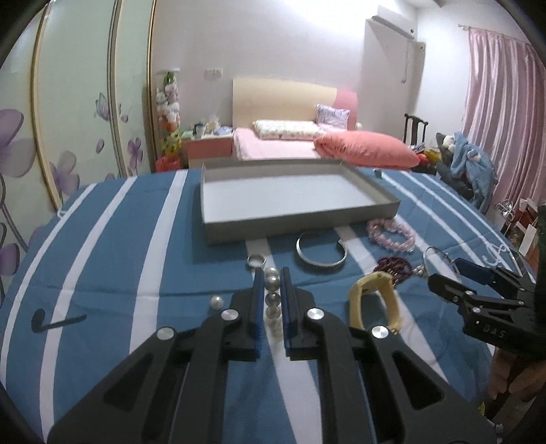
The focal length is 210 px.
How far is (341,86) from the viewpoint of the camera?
2032 millimetres

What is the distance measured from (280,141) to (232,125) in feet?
2.23

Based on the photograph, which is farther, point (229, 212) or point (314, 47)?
point (314, 47)

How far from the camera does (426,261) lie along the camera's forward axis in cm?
24.9

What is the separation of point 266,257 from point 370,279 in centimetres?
12.2

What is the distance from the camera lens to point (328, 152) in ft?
4.80

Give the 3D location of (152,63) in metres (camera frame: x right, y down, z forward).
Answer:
(-1.234, -1.637, 1.402)

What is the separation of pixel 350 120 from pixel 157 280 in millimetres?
2606

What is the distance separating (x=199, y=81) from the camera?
1.69m

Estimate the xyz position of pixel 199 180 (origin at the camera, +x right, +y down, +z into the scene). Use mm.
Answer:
(-149, -85, 402)

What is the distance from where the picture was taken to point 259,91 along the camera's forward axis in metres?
1.86

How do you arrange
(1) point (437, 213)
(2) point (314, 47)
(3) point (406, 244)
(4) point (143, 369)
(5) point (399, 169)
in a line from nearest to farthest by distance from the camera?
(4) point (143, 369), (3) point (406, 244), (1) point (437, 213), (5) point (399, 169), (2) point (314, 47)

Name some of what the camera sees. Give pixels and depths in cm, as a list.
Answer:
- tray (297, 219): 26.8 cm
- bedspread (119, 239): 24.5 cm

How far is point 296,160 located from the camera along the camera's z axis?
0.45 metres

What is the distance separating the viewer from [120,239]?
0.24m

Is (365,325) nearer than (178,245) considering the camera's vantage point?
Yes

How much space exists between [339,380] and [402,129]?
3492 millimetres

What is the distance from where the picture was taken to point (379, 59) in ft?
6.05
